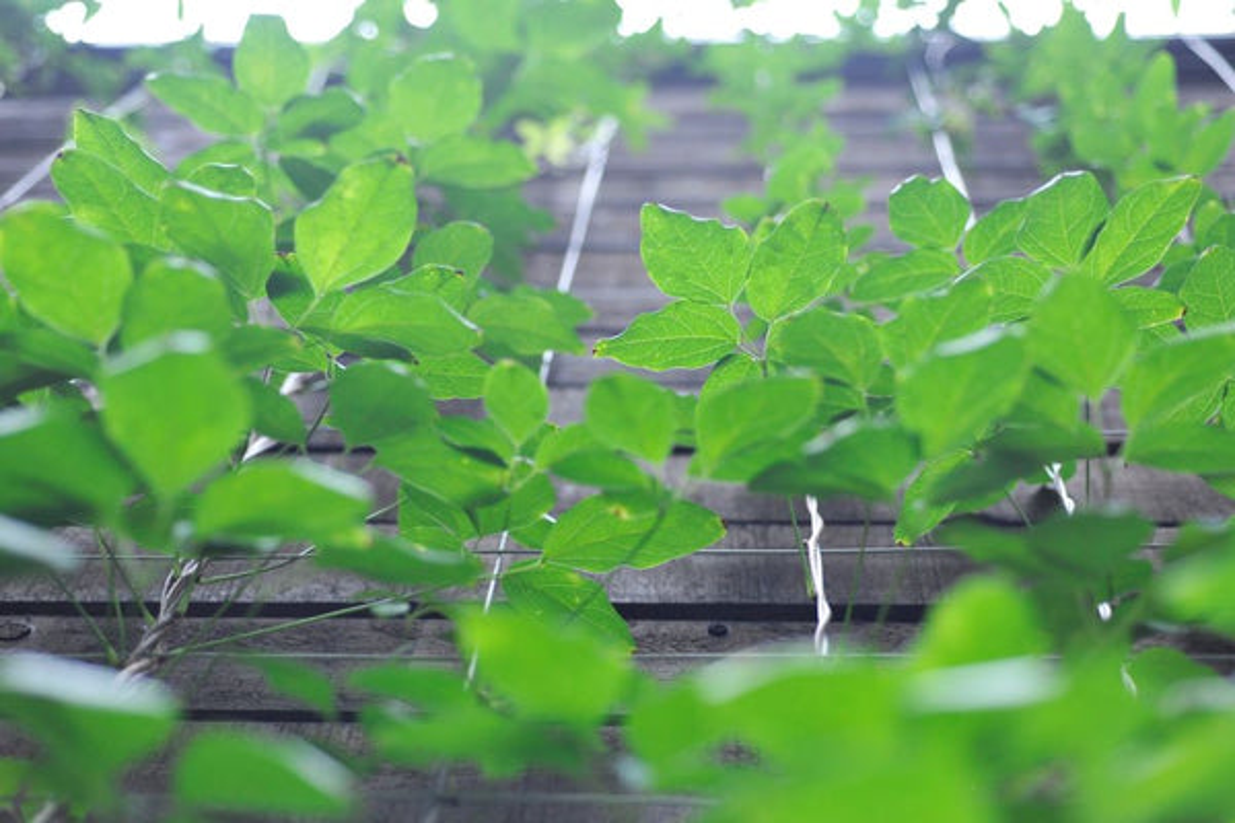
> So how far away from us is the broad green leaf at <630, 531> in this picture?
Roughly 0.729 meters from the viewpoint.
